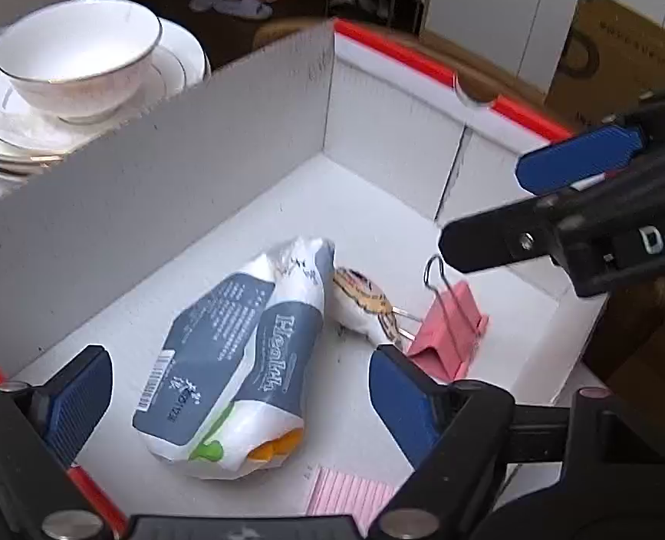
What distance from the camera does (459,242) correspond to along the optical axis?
188mm

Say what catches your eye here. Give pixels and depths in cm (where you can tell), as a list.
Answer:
- tissue pack (241, 360)
- box (172, 169): 29.2 cm

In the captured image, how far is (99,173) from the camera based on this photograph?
25.0 centimetres

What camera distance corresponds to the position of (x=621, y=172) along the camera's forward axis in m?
0.136

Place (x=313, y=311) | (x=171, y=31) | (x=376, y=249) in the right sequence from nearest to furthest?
1. (x=313, y=311)
2. (x=376, y=249)
3. (x=171, y=31)

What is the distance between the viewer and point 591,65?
1.477 metres

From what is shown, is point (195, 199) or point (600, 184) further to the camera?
point (195, 199)

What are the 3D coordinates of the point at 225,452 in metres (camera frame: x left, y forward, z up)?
(0.040, 0.213, -0.071)

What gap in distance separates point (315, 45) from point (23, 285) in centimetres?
22.2

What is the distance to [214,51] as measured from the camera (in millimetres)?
1913

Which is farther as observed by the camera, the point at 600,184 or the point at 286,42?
the point at 286,42

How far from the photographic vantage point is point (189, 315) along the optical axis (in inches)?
11.07

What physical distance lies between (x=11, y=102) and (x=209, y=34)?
70.84 inches

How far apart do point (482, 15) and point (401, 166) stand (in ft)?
5.624

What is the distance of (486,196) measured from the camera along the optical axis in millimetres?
346

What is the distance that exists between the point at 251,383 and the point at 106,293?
4.75 inches

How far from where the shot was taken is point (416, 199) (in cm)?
38.7

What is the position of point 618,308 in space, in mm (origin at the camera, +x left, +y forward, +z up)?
(-218, 397, -33)
